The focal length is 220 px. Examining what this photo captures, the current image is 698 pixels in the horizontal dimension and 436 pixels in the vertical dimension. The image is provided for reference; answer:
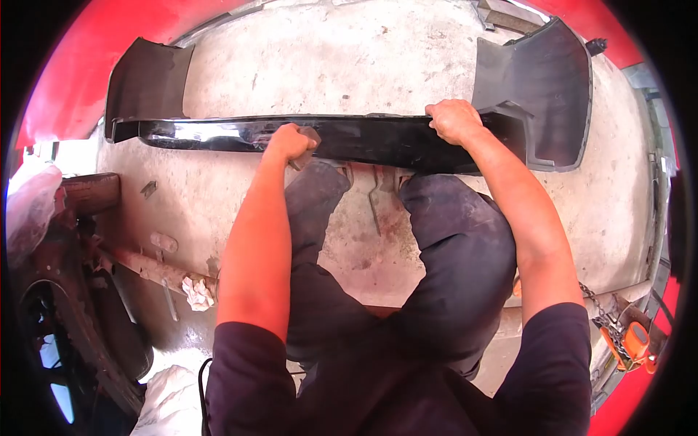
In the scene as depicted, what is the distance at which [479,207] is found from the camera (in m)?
0.270

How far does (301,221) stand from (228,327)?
10.66 inches

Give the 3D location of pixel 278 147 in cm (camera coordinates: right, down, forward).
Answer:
(-11.2, -13.3, 34.0)

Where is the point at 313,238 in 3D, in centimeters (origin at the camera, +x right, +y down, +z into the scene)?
(-6.7, 2.4, 45.8)

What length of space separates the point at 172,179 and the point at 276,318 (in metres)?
1.127

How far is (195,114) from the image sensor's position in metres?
0.807

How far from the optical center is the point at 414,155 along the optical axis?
1.626ft

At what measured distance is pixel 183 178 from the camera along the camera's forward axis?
87.2cm

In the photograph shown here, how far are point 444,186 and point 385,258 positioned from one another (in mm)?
445

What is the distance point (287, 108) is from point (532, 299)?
34.44 inches

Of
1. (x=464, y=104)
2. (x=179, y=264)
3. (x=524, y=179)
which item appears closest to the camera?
(x=524, y=179)

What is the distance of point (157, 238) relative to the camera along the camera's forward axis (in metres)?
0.905

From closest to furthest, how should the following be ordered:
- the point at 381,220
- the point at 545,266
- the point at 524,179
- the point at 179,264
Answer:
the point at 545,266 < the point at 524,179 < the point at 381,220 < the point at 179,264

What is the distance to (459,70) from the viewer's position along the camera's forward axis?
1.937 ft

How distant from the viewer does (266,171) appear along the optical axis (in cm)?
31.2

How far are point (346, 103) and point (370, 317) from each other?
675 mm

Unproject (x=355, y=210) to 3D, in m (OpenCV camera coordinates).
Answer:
(0.034, -0.059, 0.765)

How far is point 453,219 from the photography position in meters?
0.309

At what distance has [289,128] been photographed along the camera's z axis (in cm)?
38.0

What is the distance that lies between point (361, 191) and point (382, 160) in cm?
23.5

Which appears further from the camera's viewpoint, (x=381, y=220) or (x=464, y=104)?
(x=381, y=220)

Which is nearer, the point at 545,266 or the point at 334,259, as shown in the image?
the point at 545,266
